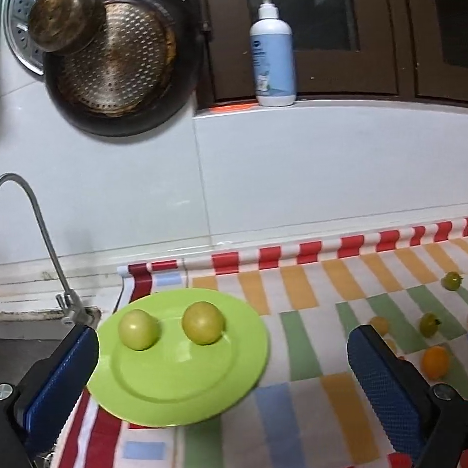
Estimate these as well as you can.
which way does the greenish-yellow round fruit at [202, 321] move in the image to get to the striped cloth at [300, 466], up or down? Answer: Down.
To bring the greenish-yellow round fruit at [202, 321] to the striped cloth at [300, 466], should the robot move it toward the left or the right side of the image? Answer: Right.
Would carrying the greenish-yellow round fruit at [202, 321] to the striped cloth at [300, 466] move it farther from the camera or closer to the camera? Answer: Closer.
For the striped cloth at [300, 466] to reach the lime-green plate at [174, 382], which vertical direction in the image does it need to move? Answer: Up.
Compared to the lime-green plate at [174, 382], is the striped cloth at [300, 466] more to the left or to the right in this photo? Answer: Right.
